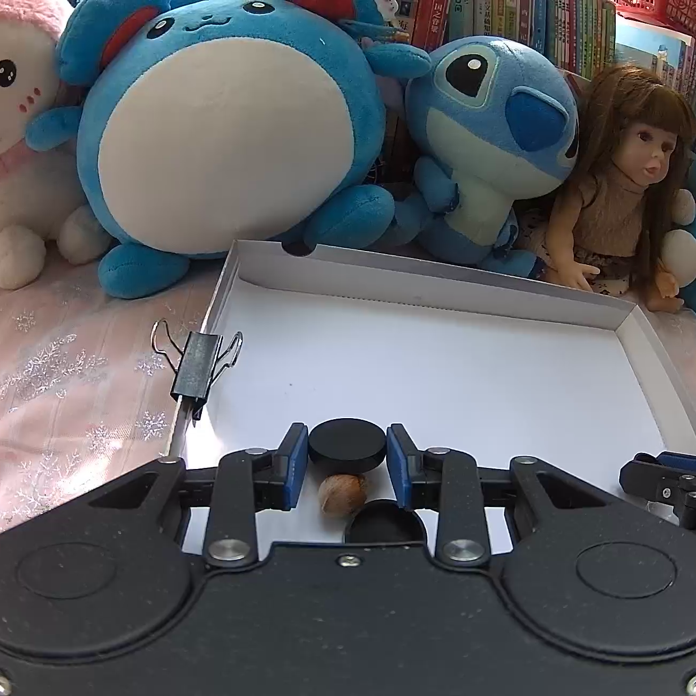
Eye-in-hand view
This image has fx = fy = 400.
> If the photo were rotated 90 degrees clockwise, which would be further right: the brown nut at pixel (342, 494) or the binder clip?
the binder clip
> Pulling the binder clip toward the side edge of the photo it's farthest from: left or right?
right
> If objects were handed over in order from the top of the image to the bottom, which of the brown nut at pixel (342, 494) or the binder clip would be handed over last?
the brown nut
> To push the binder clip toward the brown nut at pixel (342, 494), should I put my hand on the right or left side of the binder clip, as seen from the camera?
left
